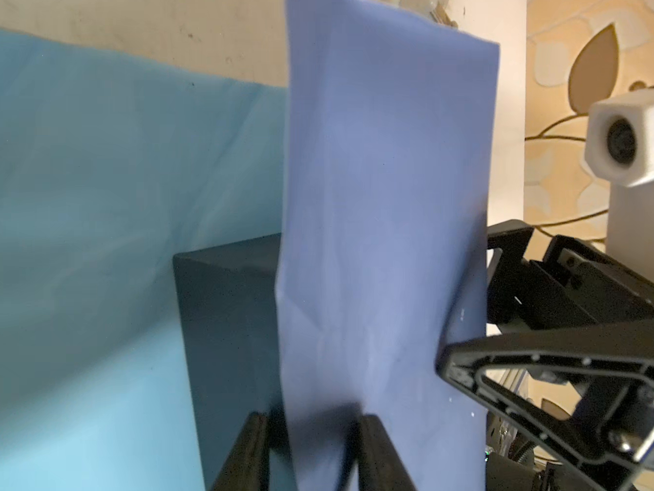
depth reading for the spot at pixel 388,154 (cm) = 9
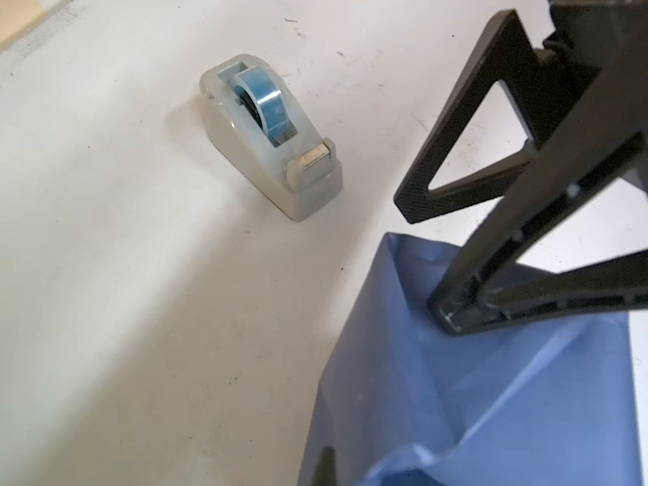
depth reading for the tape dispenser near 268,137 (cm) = 27
